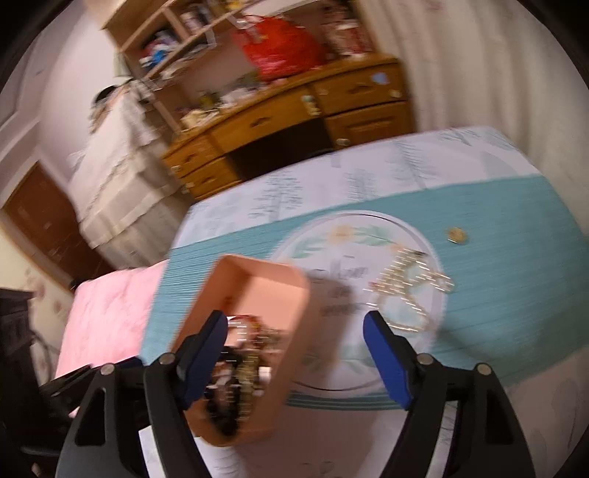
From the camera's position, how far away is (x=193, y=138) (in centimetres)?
87.2

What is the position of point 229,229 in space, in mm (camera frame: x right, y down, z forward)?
(-107, -39, 355)

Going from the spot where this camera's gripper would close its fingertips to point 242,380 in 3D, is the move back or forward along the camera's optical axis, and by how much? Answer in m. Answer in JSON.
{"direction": "forward", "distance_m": 0.020}

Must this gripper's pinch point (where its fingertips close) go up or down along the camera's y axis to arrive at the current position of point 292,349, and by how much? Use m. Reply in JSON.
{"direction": "down", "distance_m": 0.038}

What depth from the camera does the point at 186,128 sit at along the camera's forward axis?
1068 mm

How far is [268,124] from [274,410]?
93.1cm

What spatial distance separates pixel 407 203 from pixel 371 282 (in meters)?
0.110

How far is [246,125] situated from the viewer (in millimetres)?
817

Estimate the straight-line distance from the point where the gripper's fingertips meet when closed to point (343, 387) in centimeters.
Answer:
8.9

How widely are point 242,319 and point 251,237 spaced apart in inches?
5.06

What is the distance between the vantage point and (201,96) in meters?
1.068

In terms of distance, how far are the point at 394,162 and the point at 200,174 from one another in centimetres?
102.3

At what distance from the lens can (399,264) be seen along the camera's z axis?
19.9 centimetres

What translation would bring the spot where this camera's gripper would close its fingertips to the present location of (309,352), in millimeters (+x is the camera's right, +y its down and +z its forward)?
(12, 53, 60)

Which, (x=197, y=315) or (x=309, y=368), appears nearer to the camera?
(x=309, y=368)

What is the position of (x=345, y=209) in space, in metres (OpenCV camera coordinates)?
(0.062, -0.054, 0.271)

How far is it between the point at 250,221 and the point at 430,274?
26.1cm

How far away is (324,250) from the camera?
9.81 inches

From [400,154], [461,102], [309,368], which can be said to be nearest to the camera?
[309,368]

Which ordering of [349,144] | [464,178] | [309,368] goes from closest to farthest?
[309,368] → [464,178] → [349,144]

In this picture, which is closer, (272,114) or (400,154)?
(400,154)

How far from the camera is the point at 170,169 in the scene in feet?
3.322

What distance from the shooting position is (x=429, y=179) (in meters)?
0.240

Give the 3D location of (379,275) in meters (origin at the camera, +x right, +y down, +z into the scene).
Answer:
(0.080, 0.021, 0.204)

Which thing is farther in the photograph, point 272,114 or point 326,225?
point 272,114

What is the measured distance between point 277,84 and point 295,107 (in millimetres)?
180

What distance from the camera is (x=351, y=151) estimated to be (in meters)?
0.343
